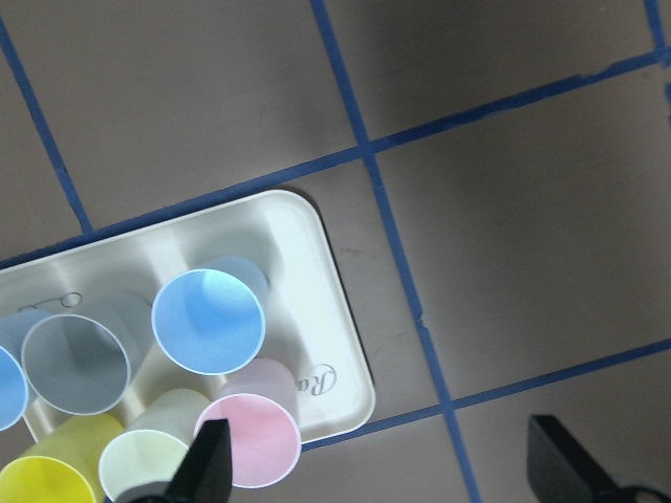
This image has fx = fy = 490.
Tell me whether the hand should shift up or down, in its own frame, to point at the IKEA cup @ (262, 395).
Go down.

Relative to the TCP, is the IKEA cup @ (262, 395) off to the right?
no

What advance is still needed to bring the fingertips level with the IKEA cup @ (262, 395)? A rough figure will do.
That'd be 18 cm.

